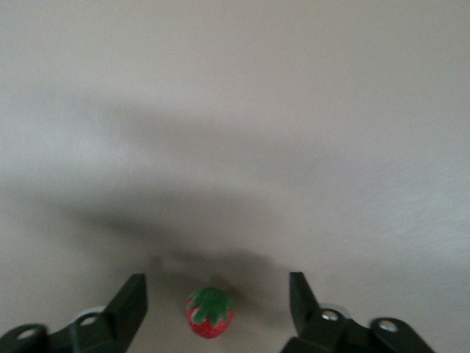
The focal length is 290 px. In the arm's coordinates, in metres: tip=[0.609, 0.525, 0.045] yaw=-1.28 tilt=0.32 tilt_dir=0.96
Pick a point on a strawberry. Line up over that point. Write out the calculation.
Strawberry: pixel (210, 312)
Where the gripper would land: (232, 269)
Offset right in the image: about -0.010 m
Offset up in the image: about -0.022 m
Image right, in the arm's axes = (cos(yaw), sin(yaw)) = (cos(-1.28), sin(-1.28)) = (0.287, -0.958)
Image up, in the arm's axes = (-sin(yaw), cos(yaw)) = (0.958, 0.287)
Move = offset right * image right + offset up * image up = -0.010 * (0.287, -0.958) + (-0.022) * (0.958, 0.287) = (-0.024, 0.003) m
Goal = tip + move = (0.609, 0.525) + (-0.024, 0.003) = (0.585, 0.528) m
Distance to move = sqrt((-0.024)^2 + 0.003^2) = 0.024 m
Lined up before moving (within 0.02 m)? 0.024 >= 0.02, so no
